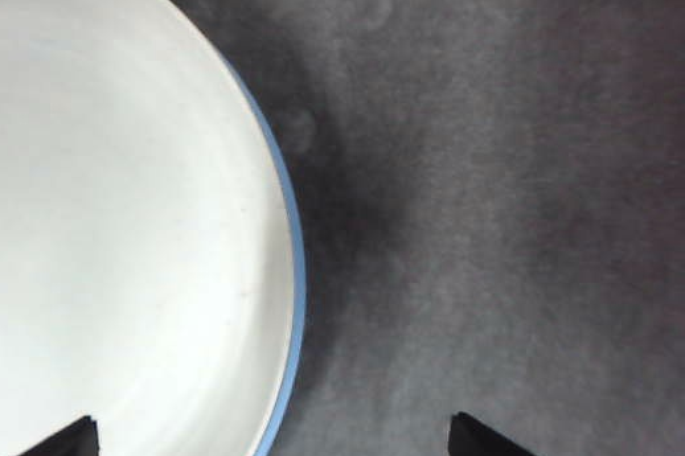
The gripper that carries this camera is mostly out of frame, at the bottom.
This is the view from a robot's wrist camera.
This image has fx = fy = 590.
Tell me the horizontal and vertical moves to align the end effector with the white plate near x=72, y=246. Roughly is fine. left: 67 mm, then up: 15 mm
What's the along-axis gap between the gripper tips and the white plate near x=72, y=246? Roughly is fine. 85 mm
